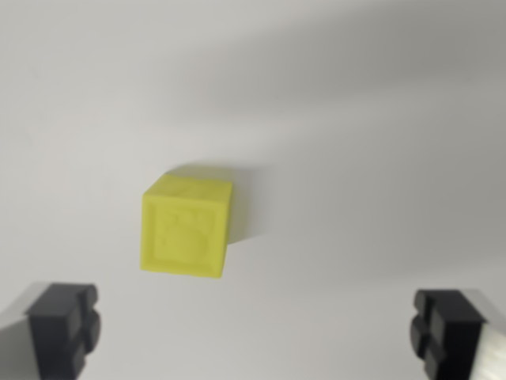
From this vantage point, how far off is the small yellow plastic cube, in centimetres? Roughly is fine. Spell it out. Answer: Twenty-six centimetres.
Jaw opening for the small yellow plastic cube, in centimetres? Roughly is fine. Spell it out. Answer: Six centimetres.
